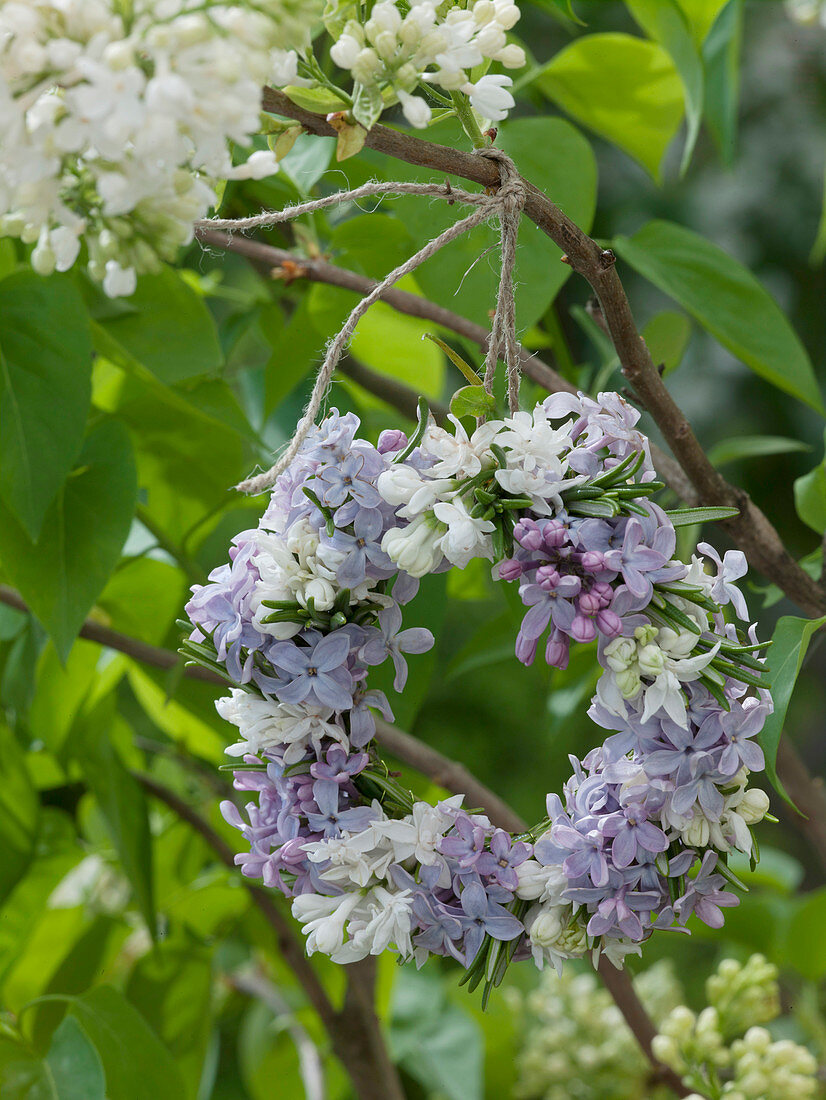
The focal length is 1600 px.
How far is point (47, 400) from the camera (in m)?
0.460
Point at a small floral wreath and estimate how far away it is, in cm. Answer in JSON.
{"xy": [570, 595], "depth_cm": 35.2}
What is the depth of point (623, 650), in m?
0.350
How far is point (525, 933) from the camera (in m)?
0.387
